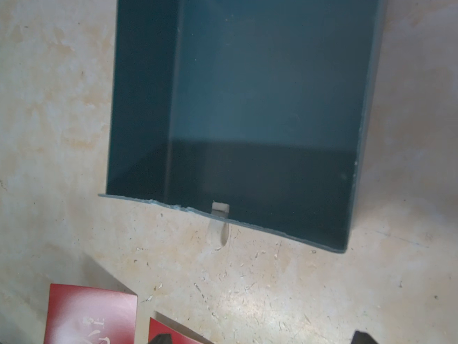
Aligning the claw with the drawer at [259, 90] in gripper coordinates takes 0.5 cm to the left and 7.6 cm up.
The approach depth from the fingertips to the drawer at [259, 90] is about 14.2 cm.
